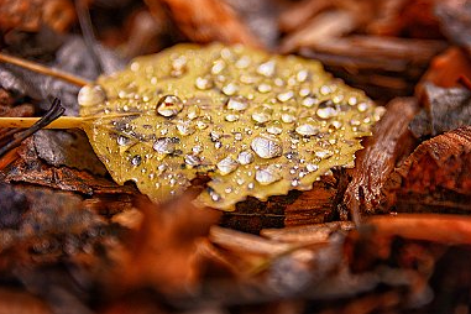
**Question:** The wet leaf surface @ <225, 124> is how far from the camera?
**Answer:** 14.5 cm

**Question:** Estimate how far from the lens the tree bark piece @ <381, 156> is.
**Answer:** 14.9 cm

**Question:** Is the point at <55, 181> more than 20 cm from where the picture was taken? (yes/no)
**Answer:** No

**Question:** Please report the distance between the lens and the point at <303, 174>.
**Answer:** 13.6 cm

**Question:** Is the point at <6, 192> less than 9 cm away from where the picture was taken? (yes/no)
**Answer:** No

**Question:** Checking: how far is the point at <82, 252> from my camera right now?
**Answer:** 12.6 cm

